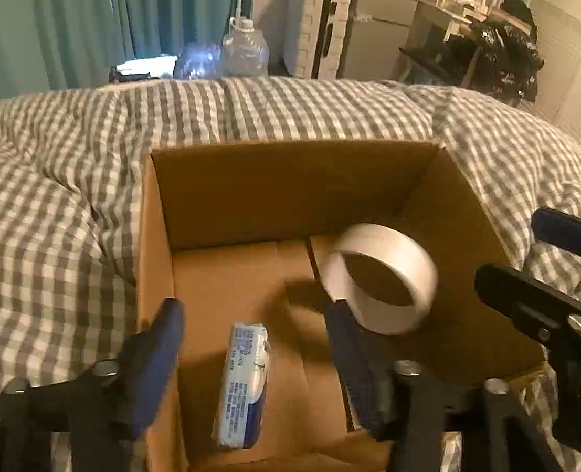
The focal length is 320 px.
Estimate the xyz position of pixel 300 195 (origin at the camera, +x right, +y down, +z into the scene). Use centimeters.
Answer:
(0.8, -3.0, 23.8)

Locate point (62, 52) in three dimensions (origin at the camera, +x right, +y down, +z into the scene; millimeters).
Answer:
(-970, -801, 974)

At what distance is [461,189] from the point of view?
217 mm

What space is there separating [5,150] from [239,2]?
1957 mm

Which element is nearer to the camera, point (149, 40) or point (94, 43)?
point (94, 43)

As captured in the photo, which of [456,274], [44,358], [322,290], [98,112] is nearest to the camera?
[44,358]

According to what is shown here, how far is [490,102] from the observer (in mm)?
388

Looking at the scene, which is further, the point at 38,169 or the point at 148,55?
the point at 148,55

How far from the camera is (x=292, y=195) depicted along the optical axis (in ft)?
0.778

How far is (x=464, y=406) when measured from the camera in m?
0.068

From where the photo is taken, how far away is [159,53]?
1828 mm

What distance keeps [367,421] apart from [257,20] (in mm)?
2227

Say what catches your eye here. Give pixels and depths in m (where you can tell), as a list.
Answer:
- open cardboard box (288, 190): 0.231 m
- grey-and-white checked duvet (4, 232): 0.184 m
- blue-and-white packet (242, 385)
- white tape roll (382, 280)

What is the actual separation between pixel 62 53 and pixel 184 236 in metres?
1.400

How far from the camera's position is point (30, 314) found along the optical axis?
0.170m

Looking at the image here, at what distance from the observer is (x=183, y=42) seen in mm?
1814

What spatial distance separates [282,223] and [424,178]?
0.127m

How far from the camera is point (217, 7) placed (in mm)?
1660
